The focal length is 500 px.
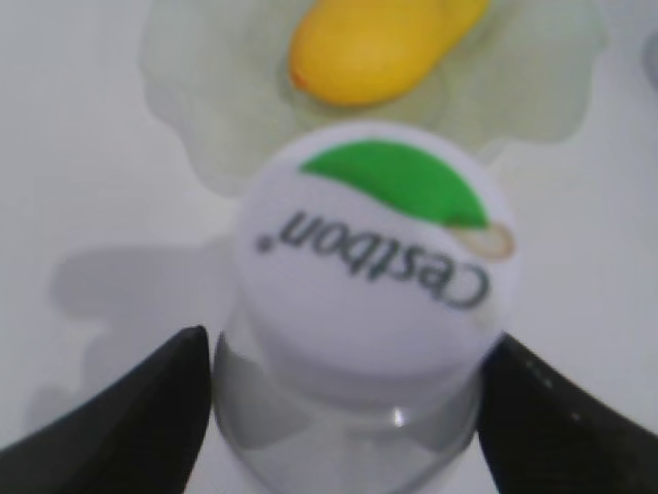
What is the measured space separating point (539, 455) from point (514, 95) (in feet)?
0.740

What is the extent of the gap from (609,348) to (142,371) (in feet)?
0.648

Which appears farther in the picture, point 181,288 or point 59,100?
point 59,100

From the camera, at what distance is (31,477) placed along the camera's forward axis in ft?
0.205

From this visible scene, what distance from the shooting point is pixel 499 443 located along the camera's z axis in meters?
0.103

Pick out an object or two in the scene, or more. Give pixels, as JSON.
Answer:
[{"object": "bottle", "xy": [370, 268]}]

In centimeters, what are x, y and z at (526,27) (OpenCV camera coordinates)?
(10.5, -10.7, 27.1)

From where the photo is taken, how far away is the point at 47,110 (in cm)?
27.2

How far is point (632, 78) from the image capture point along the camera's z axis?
0.925 feet

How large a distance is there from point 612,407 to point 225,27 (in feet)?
0.838

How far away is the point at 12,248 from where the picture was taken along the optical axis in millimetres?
237

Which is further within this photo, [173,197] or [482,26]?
[482,26]

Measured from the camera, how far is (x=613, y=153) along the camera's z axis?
0.260 metres

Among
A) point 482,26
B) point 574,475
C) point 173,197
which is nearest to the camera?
point 574,475

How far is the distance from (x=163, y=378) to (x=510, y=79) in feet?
0.803

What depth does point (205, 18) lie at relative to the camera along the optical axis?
274mm

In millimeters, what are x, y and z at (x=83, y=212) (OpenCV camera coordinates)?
(-118, -7, 245)

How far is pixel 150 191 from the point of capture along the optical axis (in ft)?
0.820
